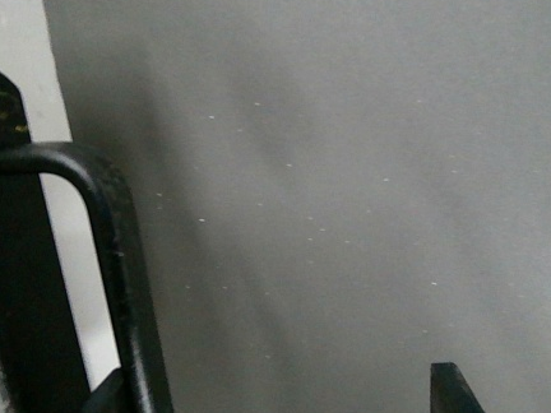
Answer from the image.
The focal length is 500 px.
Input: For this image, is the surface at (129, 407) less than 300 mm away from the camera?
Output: Yes.
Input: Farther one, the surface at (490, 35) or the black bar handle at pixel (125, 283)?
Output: The surface at (490, 35).
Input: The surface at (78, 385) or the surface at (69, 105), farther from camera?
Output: The surface at (69, 105).
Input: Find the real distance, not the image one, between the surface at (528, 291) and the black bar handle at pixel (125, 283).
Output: 233 mm.
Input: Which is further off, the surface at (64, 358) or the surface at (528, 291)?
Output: The surface at (528, 291).
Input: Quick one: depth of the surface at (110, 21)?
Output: 279 mm.
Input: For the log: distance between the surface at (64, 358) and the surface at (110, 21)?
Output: 190 mm.
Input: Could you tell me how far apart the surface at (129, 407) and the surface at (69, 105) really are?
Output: 205 mm.
